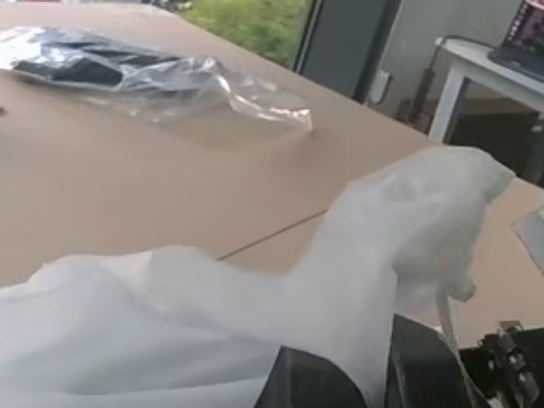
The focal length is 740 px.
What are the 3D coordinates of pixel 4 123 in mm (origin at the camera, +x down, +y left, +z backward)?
(-48, 163, -455)

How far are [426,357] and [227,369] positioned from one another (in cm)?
3.3

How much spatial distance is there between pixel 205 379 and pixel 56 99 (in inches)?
17.68

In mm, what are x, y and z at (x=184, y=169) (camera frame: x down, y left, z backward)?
(-21, 55, -467)

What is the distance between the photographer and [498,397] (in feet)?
0.735

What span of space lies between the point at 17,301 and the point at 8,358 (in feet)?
0.062

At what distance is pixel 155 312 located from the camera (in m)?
0.114

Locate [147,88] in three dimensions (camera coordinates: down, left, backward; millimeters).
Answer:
(-82, 90, -541)

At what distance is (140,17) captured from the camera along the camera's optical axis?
0.816m

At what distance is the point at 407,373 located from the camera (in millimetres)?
75

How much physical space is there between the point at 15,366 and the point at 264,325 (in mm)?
40

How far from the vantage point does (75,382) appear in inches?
4.07

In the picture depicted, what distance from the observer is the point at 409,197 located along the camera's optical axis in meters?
0.114

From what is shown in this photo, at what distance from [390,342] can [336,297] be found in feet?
0.044

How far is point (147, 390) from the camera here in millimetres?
100

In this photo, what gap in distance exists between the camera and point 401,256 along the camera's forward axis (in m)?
0.102

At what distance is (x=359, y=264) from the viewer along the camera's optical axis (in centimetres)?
10.0
